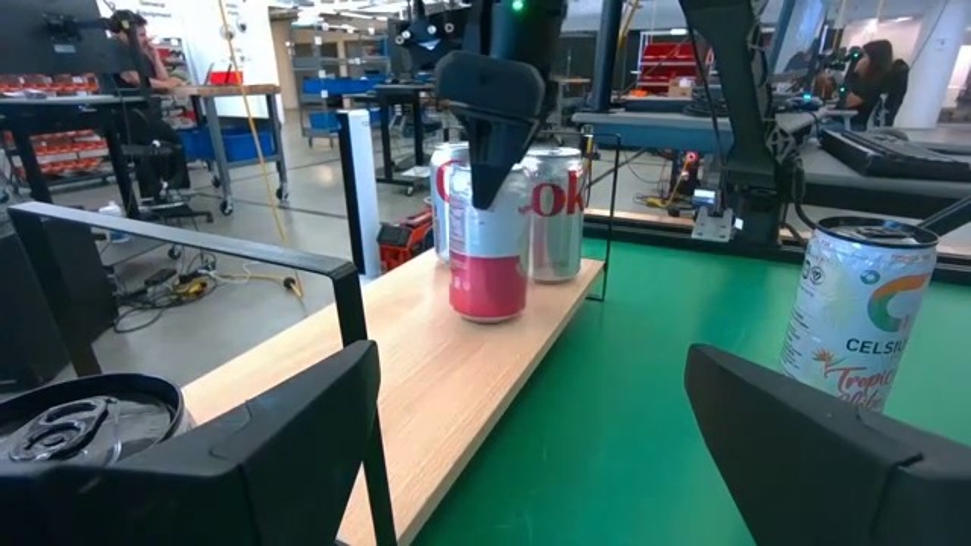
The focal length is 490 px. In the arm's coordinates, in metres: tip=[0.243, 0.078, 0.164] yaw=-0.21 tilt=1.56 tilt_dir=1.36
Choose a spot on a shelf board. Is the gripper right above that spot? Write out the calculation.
Shelf board: at (455, 363)
Spot straight below the gripper: below the image
Gap right in the image ~ -0.035 m
Gap up in the image ~ 0.216 m
Image right, in the arm's axes = (cos(yaw), sin(yaw)) = (cos(-0.21), sin(-0.21)) = (0.978, -0.208)
Image up, in the arm's axes = (-sin(yaw), cos(yaw)) = (0.208, 0.978)
Move = gap right * image right + gap up * image up = -0.035 * (0.978, -0.208) + 0.216 * (0.208, 0.978) = (0.011, 0.219) m
New position = tip + move = (0.243, 0.078) + (0.011, 0.219) = (0.254, 0.297) m
Length of the move = sqrt(0.011**2 + 0.219**2) = 0.219 m
Lined up (within 0.02 m)? 0.219 >= 0.02, so no
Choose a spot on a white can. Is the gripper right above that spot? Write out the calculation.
White can: at (857, 313)
Spot straight below the gripper: below the image
Gap right in the image ~ 0.181 m
Gap up in the image ~ 0.134 m
Image right, in the arm's axes = (cos(yaw), sin(yaw)) = (cos(-0.21), sin(-0.21)) = (0.978, -0.208)
Image up, in the arm's axes = (-sin(yaw), cos(yaw)) = (0.208, 0.978)
Move = gap right * image right + gap up * image up = 0.181 * (0.978, -0.208) + 0.134 * (0.208, 0.978) = (0.205, 0.093) m
New position = tip + move = (0.243, 0.078) + (0.205, 0.093) = (0.448, 0.171) m
Length of the move = sqrt(0.205**2 + 0.093**2) = 0.225 m
Lined up (within 0.02 m)? 0.225 >= 0.02, so no
